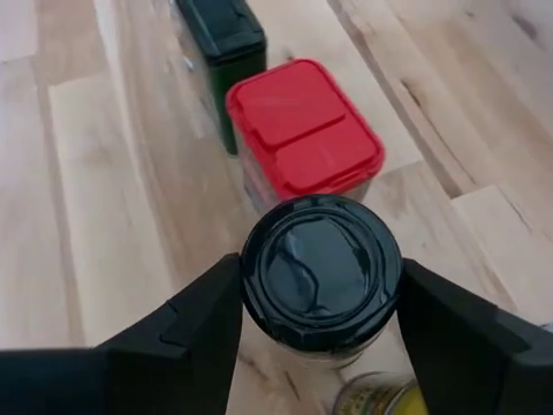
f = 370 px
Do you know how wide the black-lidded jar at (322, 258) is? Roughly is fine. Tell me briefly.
Close to 4 cm.
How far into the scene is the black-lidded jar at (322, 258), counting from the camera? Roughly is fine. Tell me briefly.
Around 10 cm.
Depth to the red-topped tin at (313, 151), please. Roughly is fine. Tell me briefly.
Around 15 cm.
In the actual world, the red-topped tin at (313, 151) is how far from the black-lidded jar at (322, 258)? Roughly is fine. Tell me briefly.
About 6 cm apart.
